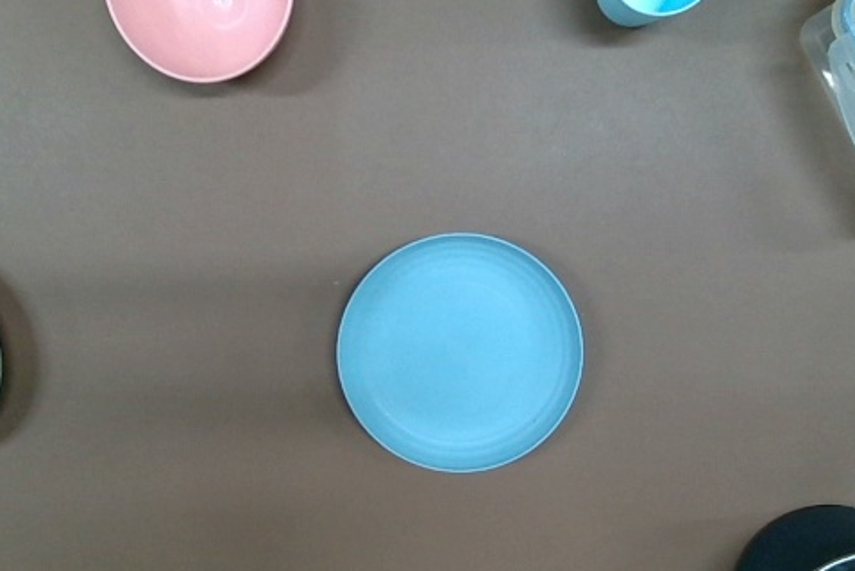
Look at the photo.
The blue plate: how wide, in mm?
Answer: The estimated width of the blue plate is 199 mm.
